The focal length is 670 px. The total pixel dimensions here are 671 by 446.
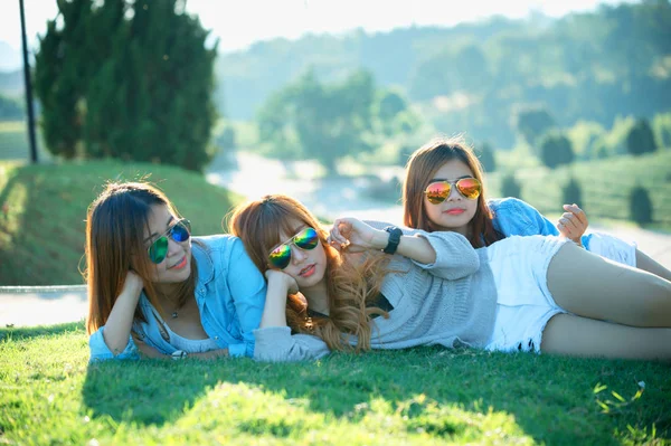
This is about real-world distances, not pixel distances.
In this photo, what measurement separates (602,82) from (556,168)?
3511 centimetres

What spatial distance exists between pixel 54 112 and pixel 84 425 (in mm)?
10976

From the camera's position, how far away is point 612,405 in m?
3.13

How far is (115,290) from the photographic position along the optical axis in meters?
3.82

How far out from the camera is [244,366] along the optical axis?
370cm

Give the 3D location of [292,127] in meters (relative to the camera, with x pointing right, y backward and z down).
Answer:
(-2.63, -41.12, -5.80)

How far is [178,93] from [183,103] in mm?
306

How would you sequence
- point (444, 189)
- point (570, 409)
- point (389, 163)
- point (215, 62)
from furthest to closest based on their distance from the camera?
point (389, 163)
point (215, 62)
point (444, 189)
point (570, 409)

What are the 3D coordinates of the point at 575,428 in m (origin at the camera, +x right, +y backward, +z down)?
(1.01, -2.84, 0.87)

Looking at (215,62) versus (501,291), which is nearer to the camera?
(501,291)

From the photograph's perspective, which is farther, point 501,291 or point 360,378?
point 501,291

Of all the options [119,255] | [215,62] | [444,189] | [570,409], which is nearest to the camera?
[570,409]

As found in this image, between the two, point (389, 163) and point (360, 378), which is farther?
point (389, 163)

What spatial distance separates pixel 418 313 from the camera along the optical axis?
411 centimetres

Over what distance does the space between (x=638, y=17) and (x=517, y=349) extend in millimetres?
64289

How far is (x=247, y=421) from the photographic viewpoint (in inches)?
108

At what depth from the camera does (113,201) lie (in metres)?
3.79

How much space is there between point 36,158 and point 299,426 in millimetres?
11644

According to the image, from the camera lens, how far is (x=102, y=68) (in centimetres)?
1208

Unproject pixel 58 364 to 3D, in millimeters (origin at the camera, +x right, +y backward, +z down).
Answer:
(-1630, -3967, 836)

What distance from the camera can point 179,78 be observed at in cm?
1308

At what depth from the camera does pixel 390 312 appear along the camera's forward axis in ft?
13.4

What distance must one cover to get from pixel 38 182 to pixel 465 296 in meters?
9.06
